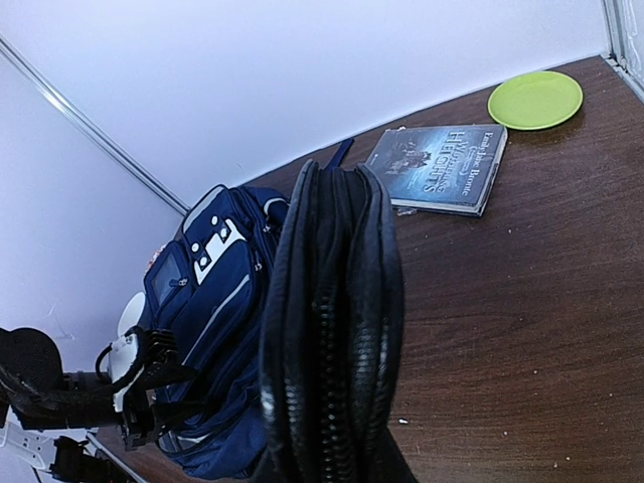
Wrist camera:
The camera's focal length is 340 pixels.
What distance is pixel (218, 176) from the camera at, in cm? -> 88.4
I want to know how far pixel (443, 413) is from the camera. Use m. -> 0.278
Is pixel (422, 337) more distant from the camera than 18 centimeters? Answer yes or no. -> yes
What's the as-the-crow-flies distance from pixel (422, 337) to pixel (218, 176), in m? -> 0.725
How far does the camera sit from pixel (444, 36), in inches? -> 19.1
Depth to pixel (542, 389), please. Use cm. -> 23.5
